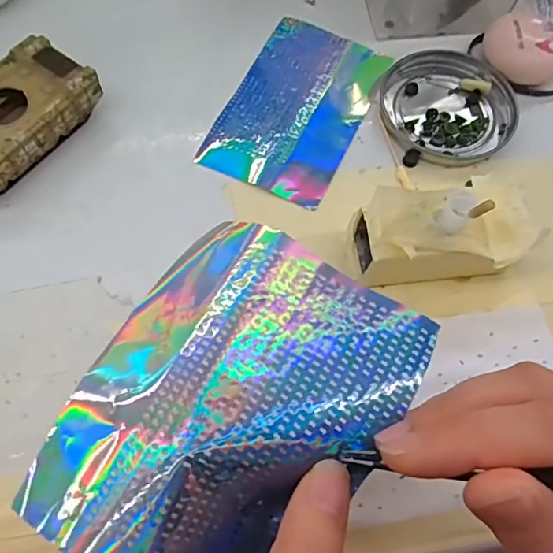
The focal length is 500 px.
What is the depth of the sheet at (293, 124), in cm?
29.5
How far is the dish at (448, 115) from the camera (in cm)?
29.5
